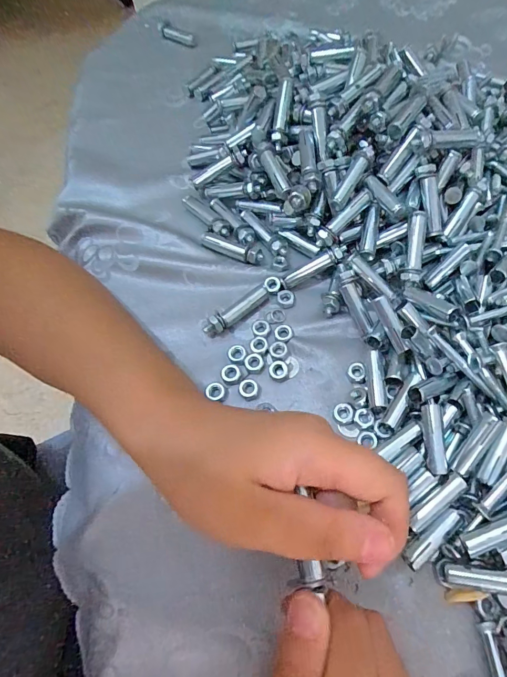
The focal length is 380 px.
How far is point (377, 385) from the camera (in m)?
0.245
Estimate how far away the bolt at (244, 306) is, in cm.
28.0
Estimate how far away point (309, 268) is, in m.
0.282
